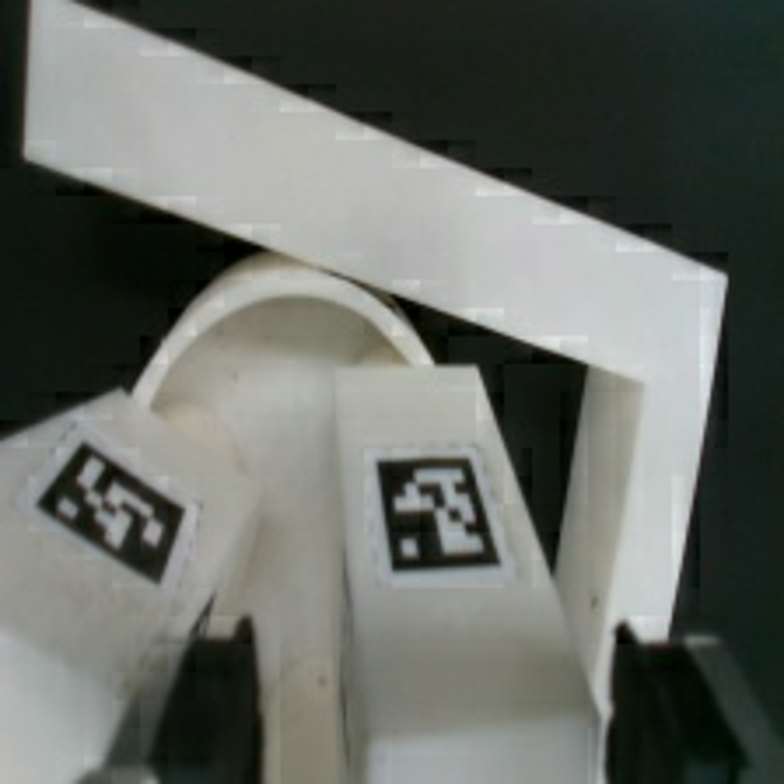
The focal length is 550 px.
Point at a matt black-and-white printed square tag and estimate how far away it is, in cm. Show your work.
Pixel: (435, 512)
Opposite edges: (376, 520), (491, 509)
Apparent span = sqrt((491 - 376)^2 + (520 - 509)^2) = 116 px
Real span: about 2.3 cm
Distance from the camera = focal length * real span / apparent span = 550 * 2.3 / 116 = 10.9 cm
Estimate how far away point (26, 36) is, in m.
0.141
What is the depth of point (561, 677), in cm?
8.6
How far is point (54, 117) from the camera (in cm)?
12.1
